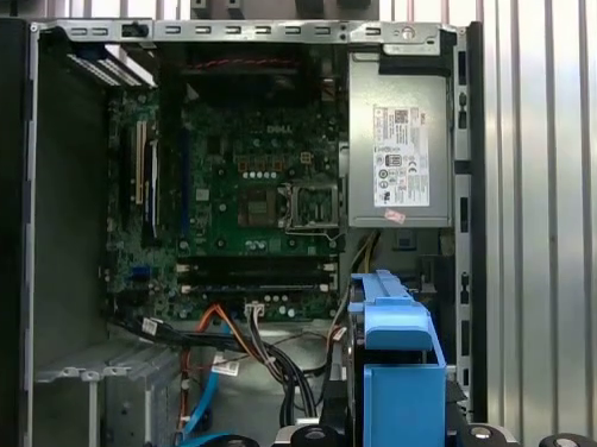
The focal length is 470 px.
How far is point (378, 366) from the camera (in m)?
0.117
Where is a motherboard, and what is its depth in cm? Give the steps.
Location: (225, 203)
Edge pixels: (108, 204), (338, 207)
Size in pixels = sqrt((338 - 108)**2 + (207 - 204)**2) = 230 px
True size ~ 24.1 cm
Distance = focal length * true size / size in pixels = 470 * 24.1 / 230 = 49.2 cm
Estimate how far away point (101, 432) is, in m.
0.484
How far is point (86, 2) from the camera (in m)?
0.519
